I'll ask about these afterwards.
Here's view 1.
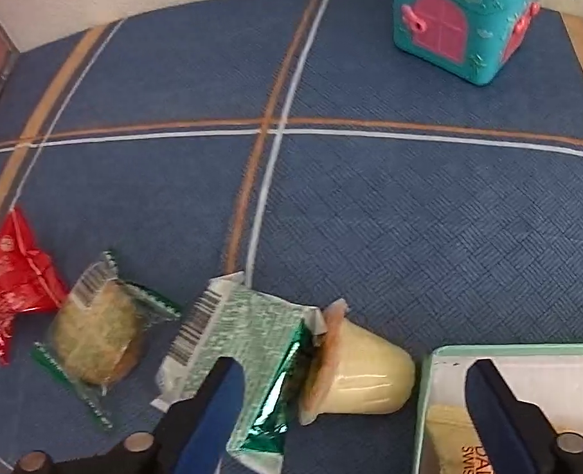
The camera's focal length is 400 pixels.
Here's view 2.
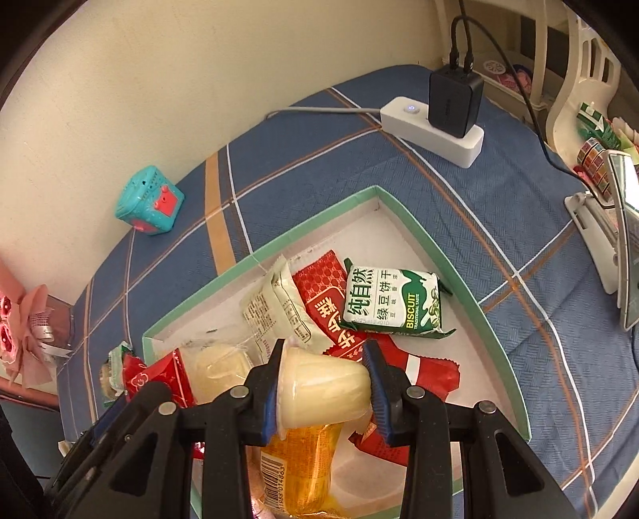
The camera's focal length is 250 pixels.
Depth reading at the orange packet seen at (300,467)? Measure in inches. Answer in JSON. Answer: {"result_in": 4.5}
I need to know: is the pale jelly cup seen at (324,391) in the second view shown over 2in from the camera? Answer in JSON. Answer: {"result": true}
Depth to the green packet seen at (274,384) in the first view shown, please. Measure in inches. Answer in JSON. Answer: {"result_in": 5.1}
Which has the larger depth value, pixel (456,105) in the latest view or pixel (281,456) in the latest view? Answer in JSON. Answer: {"result": "pixel (456,105) in the latest view"}
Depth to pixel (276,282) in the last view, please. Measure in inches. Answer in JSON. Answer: {"result_in": 7.3}
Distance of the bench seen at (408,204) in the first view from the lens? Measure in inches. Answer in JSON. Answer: {"result_in": 7.1}
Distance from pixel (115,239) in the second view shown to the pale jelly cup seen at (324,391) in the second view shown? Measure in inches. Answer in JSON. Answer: {"result_in": 20.7}
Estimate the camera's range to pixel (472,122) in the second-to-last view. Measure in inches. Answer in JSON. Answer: {"result_in": 7.6}
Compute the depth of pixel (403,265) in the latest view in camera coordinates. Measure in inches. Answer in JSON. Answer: {"result_in": 7.4}
